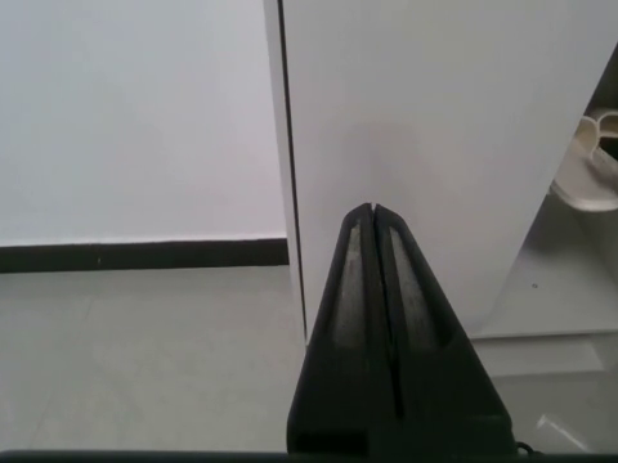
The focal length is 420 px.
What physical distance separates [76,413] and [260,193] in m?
0.42

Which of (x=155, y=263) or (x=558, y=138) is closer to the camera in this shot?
(x=558, y=138)

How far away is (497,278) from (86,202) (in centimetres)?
61.4

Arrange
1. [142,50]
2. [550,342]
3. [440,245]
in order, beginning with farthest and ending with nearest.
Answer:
[550,342] > [142,50] > [440,245]

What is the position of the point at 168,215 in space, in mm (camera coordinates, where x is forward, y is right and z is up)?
(705, -229, 26)

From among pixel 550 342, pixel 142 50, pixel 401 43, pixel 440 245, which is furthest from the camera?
pixel 550 342

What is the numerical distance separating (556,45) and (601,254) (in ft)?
1.49

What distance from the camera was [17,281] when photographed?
782mm

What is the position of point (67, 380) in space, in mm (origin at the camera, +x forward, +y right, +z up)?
(657, -365, -226)

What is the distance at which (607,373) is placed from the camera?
63.3 centimetres

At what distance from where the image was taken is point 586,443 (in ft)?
1.85

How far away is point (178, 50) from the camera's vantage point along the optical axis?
1.717 ft

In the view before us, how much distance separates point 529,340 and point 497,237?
1.123ft

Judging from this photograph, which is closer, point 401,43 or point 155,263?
point 401,43

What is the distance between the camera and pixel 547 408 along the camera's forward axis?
23.65 inches

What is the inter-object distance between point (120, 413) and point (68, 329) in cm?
18.5

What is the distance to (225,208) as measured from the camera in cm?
69.1

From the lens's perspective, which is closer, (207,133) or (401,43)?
(401,43)

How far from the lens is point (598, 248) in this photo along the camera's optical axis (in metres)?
0.60

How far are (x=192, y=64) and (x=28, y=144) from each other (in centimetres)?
27.7

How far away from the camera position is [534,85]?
0.29 m

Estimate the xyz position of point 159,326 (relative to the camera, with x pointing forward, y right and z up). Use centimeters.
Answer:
(70.9, -24.7, -15.6)

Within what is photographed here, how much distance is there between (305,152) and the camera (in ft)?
1.06
